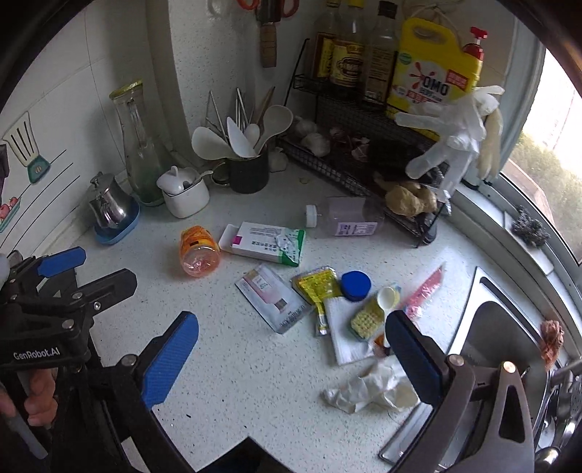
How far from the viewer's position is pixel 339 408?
218 millimetres

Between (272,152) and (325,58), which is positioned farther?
(272,152)

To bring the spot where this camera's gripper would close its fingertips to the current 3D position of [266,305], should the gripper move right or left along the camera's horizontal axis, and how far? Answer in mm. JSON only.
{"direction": "left", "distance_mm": 37}

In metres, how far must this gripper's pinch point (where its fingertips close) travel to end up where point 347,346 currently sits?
0.171

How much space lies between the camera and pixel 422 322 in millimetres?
278

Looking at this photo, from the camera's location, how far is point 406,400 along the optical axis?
0.197m

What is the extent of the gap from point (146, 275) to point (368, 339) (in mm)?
361

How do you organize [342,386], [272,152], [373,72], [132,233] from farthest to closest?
[272,152] > [132,233] > [373,72] > [342,386]

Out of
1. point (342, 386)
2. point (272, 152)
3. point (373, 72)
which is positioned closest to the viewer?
point (342, 386)

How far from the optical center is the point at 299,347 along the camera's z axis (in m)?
0.265

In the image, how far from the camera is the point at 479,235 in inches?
14.22

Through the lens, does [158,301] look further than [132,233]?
No

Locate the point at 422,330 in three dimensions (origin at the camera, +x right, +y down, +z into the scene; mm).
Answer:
(193, 123, 271)

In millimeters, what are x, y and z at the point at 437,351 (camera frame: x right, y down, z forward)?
(57, 41, 67)

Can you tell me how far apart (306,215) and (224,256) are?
0.483 feet

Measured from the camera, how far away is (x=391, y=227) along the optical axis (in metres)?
0.379

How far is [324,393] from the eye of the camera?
0.754 ft

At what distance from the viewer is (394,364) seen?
0.768 ft

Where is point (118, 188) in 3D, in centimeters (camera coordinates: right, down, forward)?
(-34.9, -11.9, 33.2)

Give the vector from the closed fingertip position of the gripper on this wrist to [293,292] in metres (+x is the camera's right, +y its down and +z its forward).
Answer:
(0.000, 0.027, 0.182)

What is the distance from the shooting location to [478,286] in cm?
30.6

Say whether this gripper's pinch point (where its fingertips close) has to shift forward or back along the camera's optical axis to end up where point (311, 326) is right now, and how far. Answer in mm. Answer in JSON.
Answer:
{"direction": "forward", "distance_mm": 153}

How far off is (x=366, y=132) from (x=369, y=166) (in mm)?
78

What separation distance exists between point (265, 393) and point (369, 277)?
223 mm

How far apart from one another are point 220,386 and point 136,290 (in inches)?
8.32

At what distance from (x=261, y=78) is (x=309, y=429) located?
59.9 cm

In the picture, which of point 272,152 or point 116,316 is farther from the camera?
point 272,152
